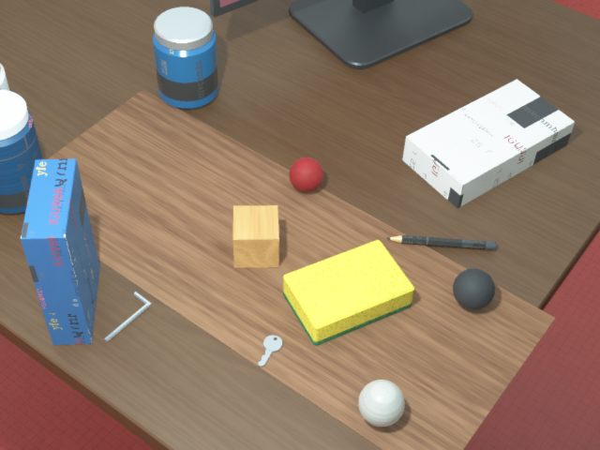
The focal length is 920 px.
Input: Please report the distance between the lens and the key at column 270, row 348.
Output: 35.8 in
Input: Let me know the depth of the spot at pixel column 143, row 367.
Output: 35.2 in
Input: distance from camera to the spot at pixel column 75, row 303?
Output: 33.8 in
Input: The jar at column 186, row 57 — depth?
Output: 42.5 in
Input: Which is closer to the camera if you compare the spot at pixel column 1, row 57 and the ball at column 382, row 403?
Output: The ball at column 382, row 403
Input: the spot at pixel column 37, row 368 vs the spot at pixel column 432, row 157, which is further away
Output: The spot at pixel column 37, row 368
